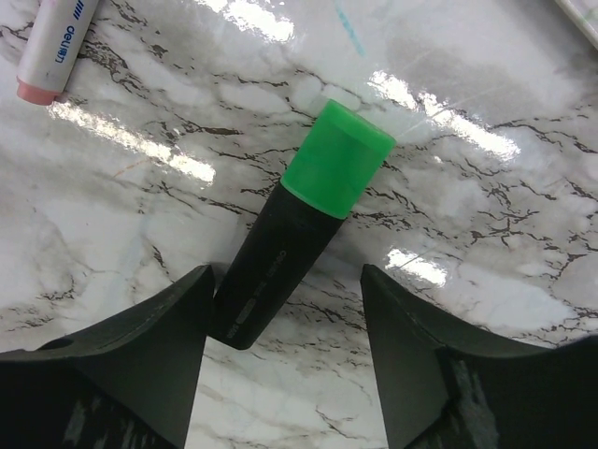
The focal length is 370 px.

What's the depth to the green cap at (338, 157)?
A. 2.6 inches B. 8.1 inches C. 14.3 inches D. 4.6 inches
D.

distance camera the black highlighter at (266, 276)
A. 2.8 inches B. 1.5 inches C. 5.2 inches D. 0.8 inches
C.

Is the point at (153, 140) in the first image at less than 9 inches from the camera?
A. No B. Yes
B.

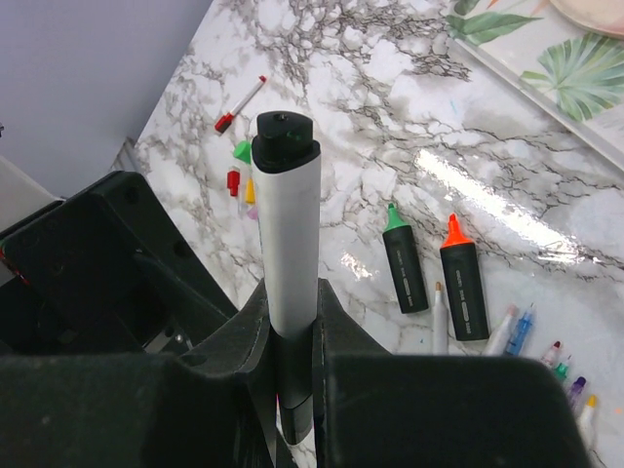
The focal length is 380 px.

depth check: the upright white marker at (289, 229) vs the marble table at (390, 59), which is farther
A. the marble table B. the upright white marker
A.

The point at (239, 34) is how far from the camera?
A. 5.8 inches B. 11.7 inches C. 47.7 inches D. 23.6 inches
D.

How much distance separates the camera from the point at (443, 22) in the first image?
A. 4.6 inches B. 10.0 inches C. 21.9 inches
A.

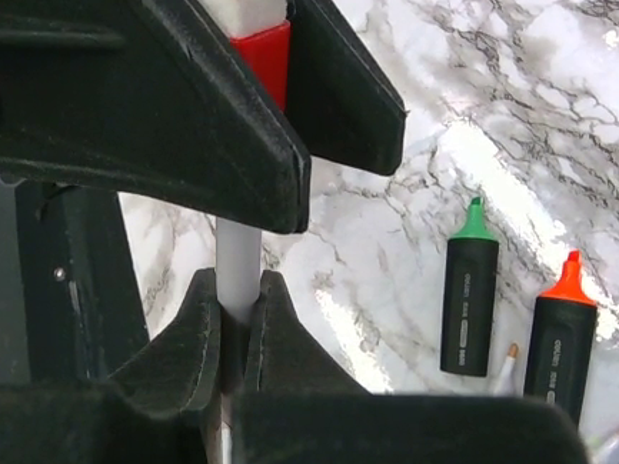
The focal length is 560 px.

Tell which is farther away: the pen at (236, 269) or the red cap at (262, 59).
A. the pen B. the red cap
A.

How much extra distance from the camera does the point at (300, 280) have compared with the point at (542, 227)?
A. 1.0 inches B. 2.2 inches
B.

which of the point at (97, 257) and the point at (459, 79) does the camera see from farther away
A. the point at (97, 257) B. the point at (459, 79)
A.

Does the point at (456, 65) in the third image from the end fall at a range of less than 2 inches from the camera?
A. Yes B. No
B.

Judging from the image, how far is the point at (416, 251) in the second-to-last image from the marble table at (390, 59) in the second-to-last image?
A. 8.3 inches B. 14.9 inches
A.

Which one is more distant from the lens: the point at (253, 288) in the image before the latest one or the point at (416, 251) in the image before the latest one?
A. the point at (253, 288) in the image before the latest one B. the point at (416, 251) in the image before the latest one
A.

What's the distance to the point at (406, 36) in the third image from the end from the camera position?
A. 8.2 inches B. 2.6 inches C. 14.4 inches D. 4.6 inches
D.

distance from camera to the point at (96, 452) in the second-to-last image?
1.2 inches

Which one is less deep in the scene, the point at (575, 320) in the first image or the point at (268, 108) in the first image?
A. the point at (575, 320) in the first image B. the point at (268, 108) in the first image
B.

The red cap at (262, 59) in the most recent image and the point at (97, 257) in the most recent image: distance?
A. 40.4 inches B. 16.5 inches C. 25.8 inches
B.

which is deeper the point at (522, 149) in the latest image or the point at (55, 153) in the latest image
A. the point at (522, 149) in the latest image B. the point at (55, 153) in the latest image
A.

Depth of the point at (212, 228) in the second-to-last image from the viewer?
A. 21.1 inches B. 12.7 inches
A.

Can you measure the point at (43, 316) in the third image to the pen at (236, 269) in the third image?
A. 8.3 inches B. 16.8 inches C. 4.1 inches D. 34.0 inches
B.

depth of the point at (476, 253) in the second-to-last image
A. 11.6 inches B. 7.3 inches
A.

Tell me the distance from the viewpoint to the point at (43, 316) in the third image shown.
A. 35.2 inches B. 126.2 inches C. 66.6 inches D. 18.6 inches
D.

